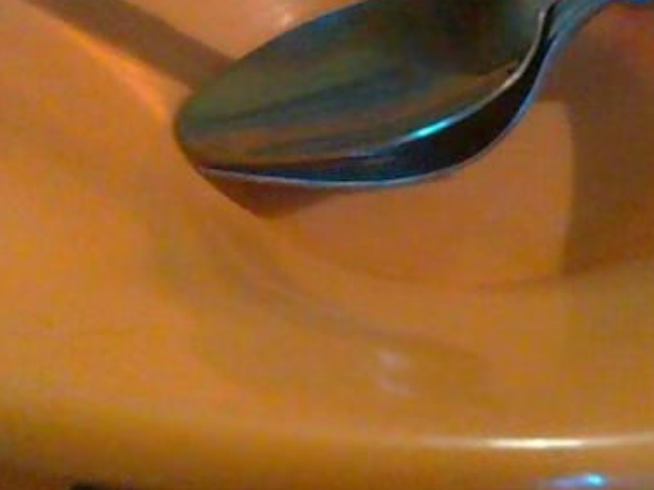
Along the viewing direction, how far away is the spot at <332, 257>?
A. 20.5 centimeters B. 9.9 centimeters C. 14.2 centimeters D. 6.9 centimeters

B.

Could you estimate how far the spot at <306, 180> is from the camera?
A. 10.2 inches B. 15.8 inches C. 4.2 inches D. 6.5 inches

C.

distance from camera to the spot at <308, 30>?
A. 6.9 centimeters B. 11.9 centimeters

B.

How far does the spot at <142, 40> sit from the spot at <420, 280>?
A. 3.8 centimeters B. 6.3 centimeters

B.

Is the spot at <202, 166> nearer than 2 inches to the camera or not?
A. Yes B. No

B.

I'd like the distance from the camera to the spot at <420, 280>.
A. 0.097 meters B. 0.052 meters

A.

